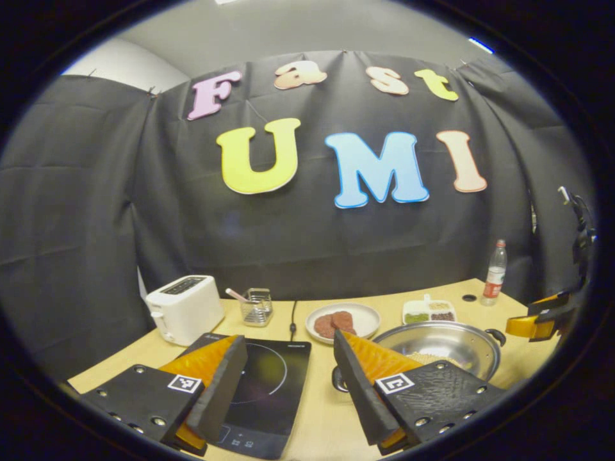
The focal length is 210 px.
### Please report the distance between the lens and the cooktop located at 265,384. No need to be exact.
Approximately 26 cm.

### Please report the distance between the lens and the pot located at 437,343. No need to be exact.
Approximately 33 cm.

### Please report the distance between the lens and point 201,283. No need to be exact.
Approximately 54 cm.

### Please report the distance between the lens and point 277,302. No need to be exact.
Approximately 74 cm.

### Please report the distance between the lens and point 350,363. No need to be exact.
Approximately 10 cm.

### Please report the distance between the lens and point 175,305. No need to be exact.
Approximately 40 cm.

